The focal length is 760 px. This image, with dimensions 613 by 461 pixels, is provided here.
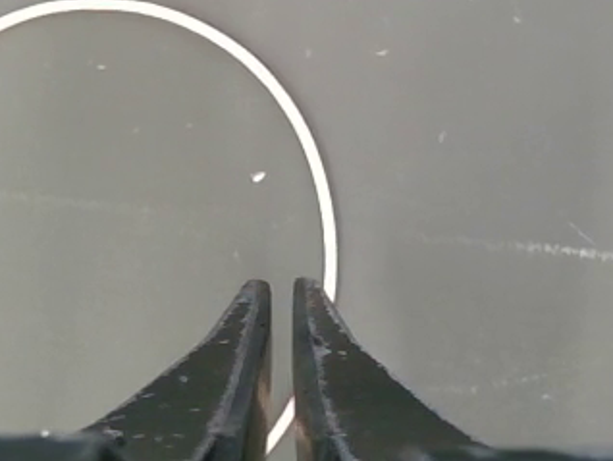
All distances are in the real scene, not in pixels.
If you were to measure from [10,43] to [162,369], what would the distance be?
0.319 ft

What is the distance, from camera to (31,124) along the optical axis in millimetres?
202

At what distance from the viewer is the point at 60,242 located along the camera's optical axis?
201 mm

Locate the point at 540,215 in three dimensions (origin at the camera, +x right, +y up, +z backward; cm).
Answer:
(6.0, 0.4, -19.4)

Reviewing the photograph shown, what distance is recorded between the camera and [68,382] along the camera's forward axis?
0.662 ft

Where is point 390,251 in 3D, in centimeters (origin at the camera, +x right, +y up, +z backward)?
(2.2, -0.5, -19.6)

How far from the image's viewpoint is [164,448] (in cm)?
7.3

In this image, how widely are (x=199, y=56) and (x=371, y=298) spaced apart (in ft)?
0.255

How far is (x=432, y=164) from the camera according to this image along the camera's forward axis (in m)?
0.196

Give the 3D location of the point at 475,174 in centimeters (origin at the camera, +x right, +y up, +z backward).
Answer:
(4.4, 1.4, -19.5)

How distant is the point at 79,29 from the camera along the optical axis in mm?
201

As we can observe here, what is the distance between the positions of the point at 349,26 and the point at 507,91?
0.044 metres

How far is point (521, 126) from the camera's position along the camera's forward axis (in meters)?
0.194

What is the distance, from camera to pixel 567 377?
7.63 inches

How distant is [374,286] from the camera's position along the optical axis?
197mm

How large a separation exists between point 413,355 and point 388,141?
0.056 meters

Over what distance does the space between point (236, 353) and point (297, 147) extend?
0.330ft

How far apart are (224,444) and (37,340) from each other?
0.138 metres
